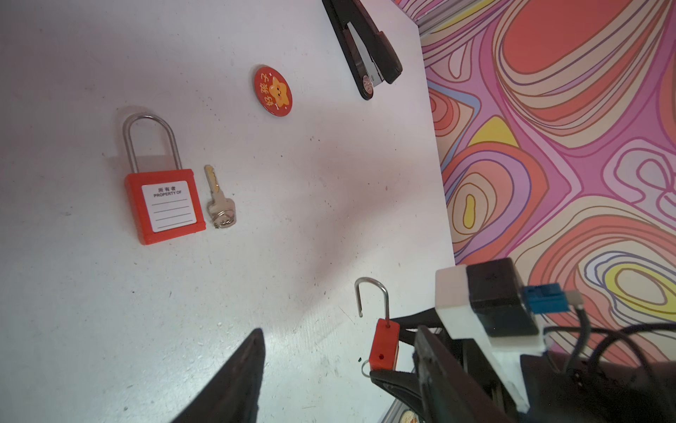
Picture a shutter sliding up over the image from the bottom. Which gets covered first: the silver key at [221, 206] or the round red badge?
The silver key.
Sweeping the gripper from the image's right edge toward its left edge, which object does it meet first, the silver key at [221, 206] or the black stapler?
The black stapler.
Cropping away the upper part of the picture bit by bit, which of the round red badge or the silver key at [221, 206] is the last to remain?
The silver key.
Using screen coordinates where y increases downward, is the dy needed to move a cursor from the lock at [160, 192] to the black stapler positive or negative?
Negative.
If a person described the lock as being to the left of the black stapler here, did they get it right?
Yes.
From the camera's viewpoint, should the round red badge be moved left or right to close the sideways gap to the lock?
Left.
